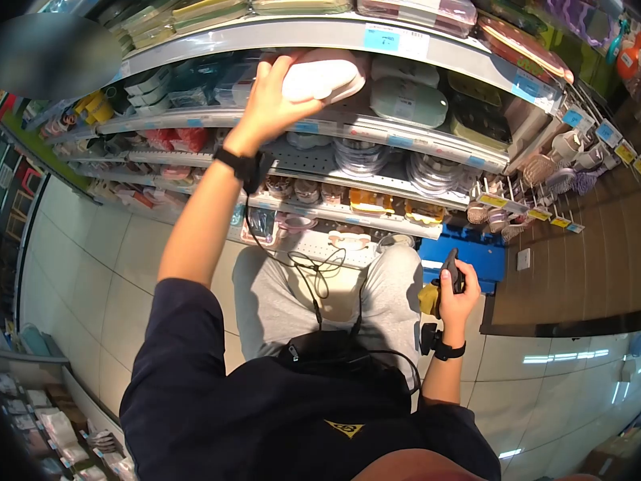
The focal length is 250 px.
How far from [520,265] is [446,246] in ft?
1.267

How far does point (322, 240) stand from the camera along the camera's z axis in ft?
3.649

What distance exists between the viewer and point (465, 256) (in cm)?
104.2

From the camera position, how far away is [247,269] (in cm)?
62.6

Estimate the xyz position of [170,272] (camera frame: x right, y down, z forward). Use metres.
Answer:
(-0.201, 0.045, 0.285)

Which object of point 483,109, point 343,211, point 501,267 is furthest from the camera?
point 501,267

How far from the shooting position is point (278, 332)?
0.543 meters

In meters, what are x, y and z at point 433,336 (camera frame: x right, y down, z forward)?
(0.227, 0.198, 0.437)

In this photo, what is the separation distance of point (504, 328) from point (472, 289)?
88.1 cm

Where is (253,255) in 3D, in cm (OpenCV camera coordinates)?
(-18.4, 4.2, 65.4)

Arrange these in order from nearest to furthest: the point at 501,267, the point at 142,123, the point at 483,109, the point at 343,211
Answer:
the point at 483,109 < the point at 142,123 < the point at 343,211 < the point at 501,267

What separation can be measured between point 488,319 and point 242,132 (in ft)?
4.352

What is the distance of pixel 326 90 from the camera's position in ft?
0.943

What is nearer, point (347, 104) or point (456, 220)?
point (347, 104)

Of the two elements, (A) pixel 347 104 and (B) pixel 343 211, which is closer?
(A) pixel 347 104

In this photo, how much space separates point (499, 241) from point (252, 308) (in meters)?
1.165

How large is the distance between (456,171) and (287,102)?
427 mm

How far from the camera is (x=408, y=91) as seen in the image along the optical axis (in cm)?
35.1

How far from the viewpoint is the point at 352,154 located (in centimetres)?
56.4

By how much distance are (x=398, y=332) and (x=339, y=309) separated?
2.304 feet

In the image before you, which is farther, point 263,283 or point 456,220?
point 456,220

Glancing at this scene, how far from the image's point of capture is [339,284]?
1686mm

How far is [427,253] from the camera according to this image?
3.455 ft
